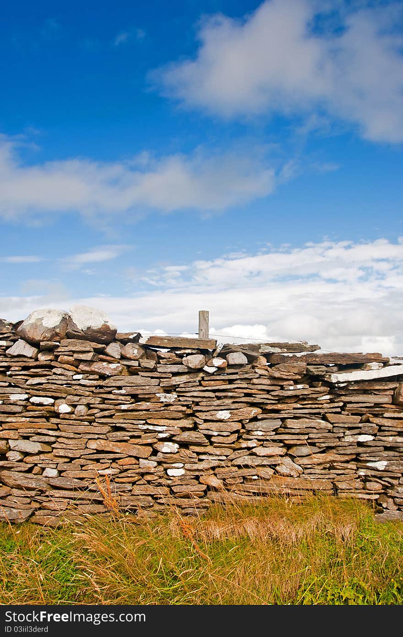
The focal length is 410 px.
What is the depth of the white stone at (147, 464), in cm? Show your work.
Edges: (138, 463), (157, 465)
True size ≈ 22.9 cm
Size in pixels = sqrt((157 - 138)^2 + (465 - 463)^2) = 19 px
Depth = focal length * true size / size in pixels = 410 * 22.9 / 19 = 494.2 cm
